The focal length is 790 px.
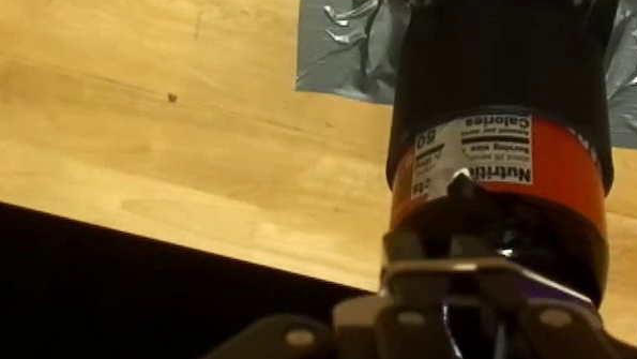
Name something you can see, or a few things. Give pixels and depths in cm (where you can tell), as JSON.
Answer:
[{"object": "band", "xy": [463, 266]}, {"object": "black holder", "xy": [495, 47], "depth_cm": 28.1}]

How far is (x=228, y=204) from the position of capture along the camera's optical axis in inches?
19.13

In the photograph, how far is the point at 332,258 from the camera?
524 mm

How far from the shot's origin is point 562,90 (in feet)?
0.902

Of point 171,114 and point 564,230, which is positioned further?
point 171,114

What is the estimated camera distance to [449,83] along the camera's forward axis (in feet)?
0.921

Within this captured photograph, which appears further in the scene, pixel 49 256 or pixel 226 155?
pixel 49 256

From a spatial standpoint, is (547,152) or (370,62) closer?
(547,152)

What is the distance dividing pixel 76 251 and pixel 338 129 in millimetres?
441

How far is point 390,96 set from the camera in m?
0.374

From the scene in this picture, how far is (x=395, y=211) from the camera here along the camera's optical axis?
27.4cm

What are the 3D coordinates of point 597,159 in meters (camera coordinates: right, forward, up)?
(0.096, 0.274, 0.007)

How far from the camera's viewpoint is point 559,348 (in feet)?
0.392

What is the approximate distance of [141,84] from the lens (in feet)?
1.298

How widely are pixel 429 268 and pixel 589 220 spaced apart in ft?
0.400

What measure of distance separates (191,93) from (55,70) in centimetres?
7.1

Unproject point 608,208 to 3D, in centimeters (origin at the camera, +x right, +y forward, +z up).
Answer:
(15.4, 42.4, -1.5)

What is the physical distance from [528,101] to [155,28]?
17.6cm
